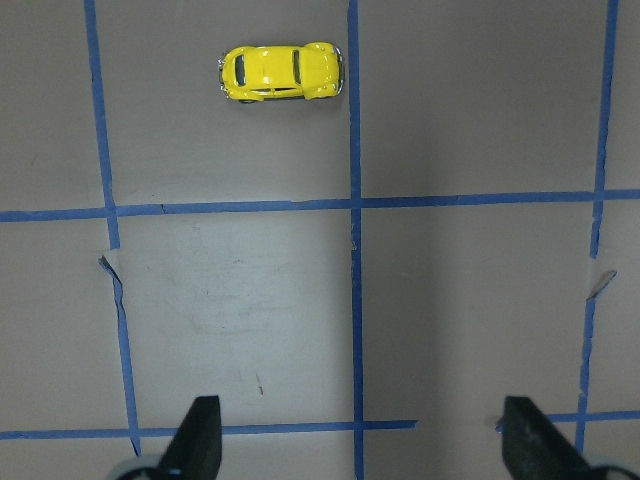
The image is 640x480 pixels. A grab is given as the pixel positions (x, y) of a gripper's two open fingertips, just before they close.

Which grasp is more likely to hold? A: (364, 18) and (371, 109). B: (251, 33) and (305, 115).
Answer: B

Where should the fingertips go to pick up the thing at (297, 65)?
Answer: [[279, 38], [284, 110]]

